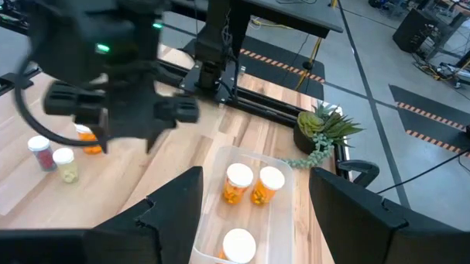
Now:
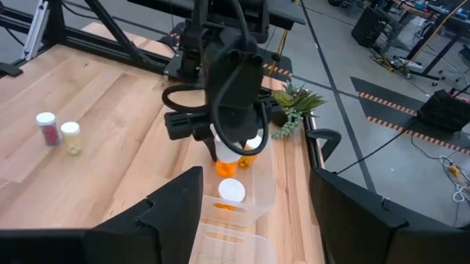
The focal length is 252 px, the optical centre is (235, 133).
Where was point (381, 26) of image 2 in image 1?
[428, 30]
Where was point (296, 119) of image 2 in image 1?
[326, 148]
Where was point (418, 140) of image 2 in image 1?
[467, 160]
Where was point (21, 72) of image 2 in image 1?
[31, 84]
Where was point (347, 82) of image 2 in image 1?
[385, 91]
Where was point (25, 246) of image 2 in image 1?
on the gripper
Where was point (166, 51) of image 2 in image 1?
[186, 61]
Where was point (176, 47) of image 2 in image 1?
[194, 56]
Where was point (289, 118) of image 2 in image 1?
[318, 146]
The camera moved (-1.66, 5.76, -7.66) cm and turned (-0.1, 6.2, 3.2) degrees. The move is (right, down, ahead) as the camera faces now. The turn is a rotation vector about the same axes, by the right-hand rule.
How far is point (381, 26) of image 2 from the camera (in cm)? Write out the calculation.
In image 1: (428, 30)
Lens distortion: small
With the camera's turn undone = (428, 30) rotated by (0.1, -6.2, -3.2) degrees = (383, 28)
Parallax in x = 383 - 381 = 2 px, too small to triangulate
Depth: about 412.0 cm
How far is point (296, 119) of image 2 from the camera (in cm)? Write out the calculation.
In image 1: (326, 148)
Lens distortion: small
With the camera's turn undone = (326, 148) rotated by (0.1, -6.2, -3.2) degrees = (297, 143)
Parallax in y = 143 - 119 = 24 px
Pixels from centre = 143 - 133 = 10 px
Depth = (focal length * move down - pixels from centre * move ahead) / parallax = (252 * 5.76 - 10 * (-7.66)) / 24 = (1451.52 - (-76.6)) / 24 = 1528.12 / 24 = 63.7 cm
